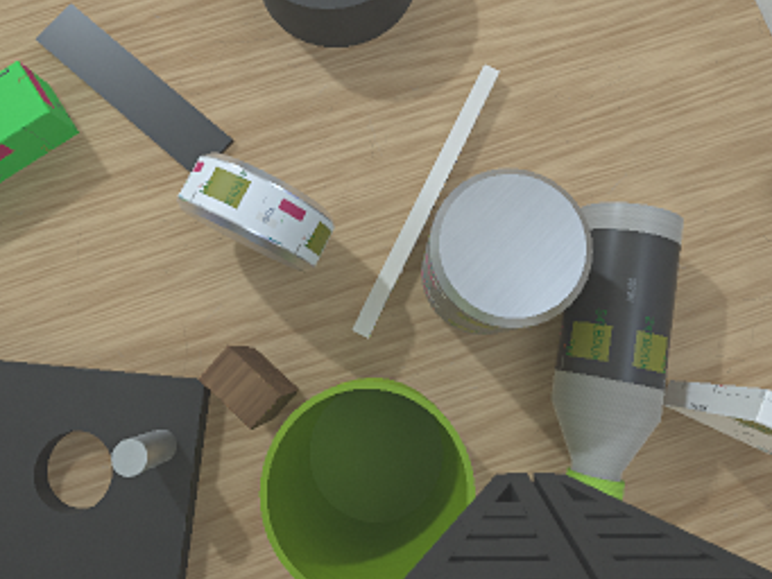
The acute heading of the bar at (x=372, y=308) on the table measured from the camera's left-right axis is 64°.
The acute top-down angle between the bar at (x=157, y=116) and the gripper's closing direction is 41°.
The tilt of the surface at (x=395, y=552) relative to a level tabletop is 89°.
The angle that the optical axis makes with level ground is 84°.
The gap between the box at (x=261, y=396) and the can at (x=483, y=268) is 94 mm.
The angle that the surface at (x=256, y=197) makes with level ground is 11°.
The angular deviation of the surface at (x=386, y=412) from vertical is 90°.
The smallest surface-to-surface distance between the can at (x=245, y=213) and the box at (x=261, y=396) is 53 mm.
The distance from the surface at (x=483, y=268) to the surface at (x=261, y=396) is 133 mm.
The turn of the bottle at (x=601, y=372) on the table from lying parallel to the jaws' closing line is 79°.
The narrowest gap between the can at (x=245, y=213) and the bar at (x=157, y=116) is 25 mm.
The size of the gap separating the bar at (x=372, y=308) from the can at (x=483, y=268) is 8 mm.
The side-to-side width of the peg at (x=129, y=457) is 19 mm.
